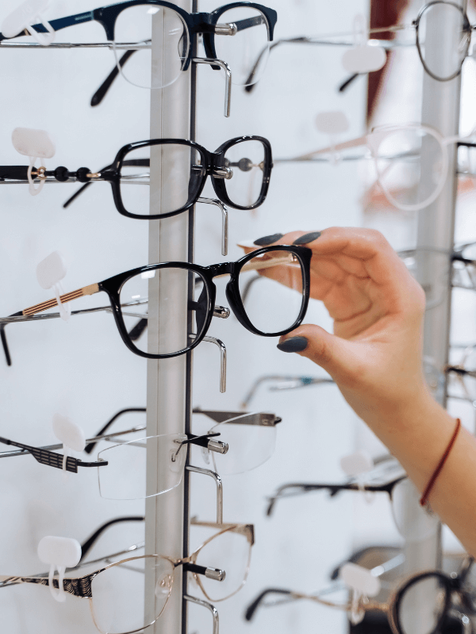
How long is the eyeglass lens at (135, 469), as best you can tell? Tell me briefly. The length of the eyeglass lens at (135, 469) is about 5.3 cm.
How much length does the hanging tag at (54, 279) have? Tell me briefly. The estimate for the length of the hanging tag at (54, 279) is 3.7 cm.
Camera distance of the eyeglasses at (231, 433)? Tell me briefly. The eyeglasses at (231, 433) is at a depth of 55.3 cm.
